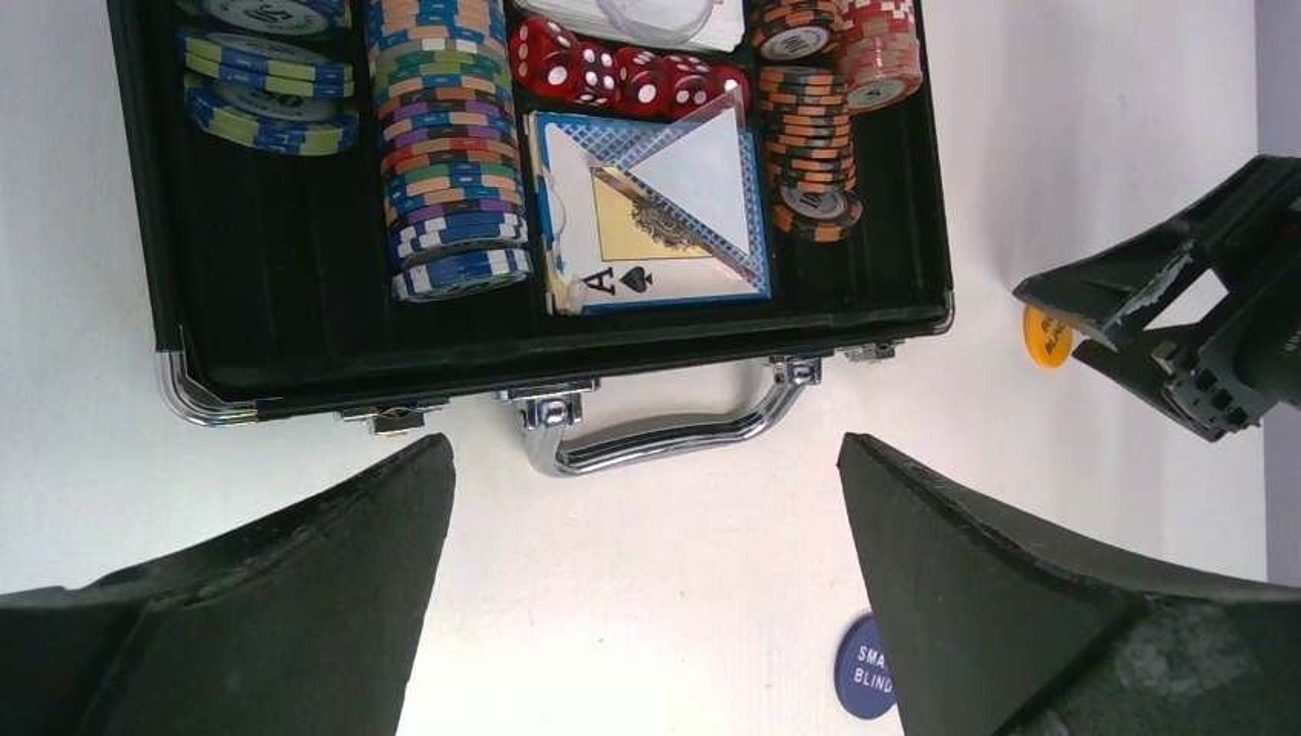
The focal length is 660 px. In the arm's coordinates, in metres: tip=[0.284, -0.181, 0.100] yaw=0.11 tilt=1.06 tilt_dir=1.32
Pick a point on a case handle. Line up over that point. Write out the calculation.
Case handle: at (548, 405)
Spot straight below the gripper: (506, 439)
Gap right in the picture ≈ 0.002 m
Gap up in the picture ≈ 0.011 m
Picture right, in the arm's axes = (cos(yaw), sin(yaw)) = (cos(0.11), sin(0.11)) = (0.994, 0.110)
Picture up, in the arm's axes = (-sin(yaw), cos(yaw)) = (-0.110, 0.994)
Move = gap right × picture right + gap up × picture up = 0.002 × (0.994, 0.110) + 0.011 × (-0.110, 0.994) = (0.001, 0.011) m
New position = tip + move = (0.284, -0.181) + (0.001, 0.011) = (0.285, -0.170) m
Distance to move = √(0.001² + 0.011²) = 0.011 m
Lined up already (within 0.02 m)? 0.011 < 0.02, so yes
